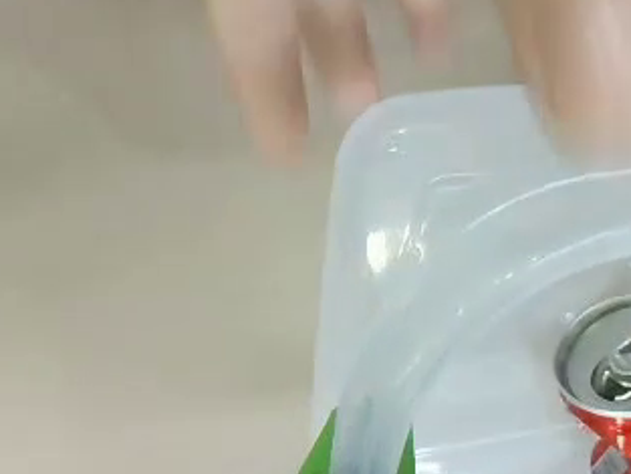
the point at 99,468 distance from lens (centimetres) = 38.2
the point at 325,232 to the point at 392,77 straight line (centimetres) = 8.2
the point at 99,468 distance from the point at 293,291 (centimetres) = 15.0
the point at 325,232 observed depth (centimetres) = 35.6
